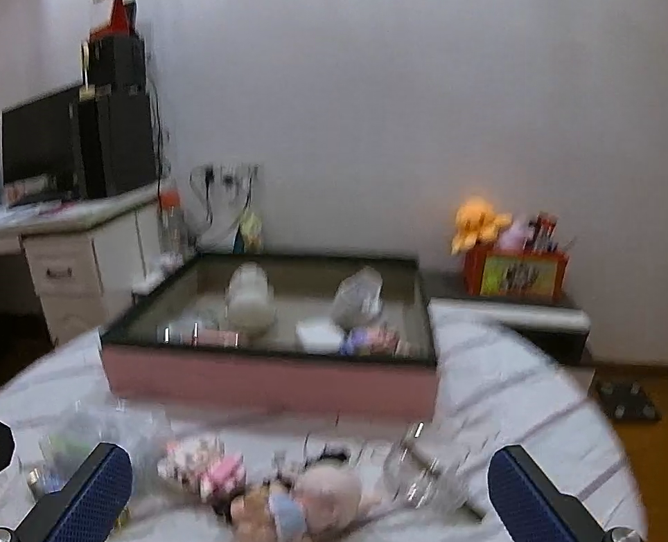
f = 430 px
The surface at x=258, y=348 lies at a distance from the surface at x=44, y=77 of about 6.3 feet.
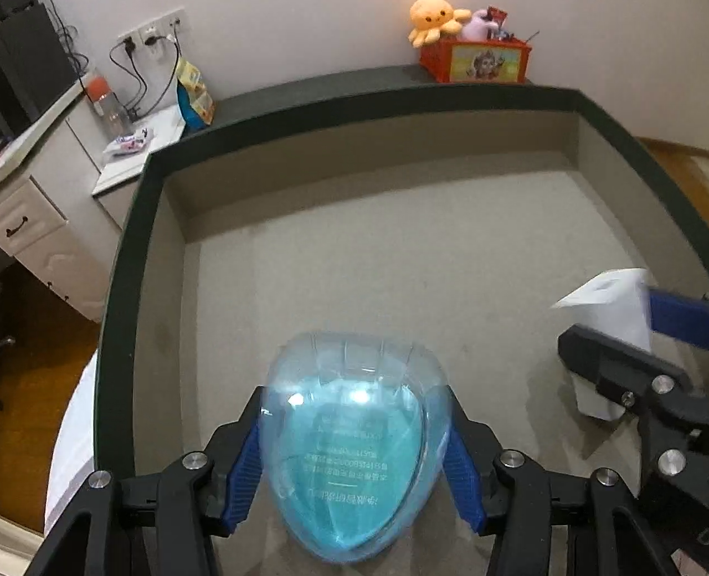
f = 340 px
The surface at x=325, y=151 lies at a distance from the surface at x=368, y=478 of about 0.5 feet.
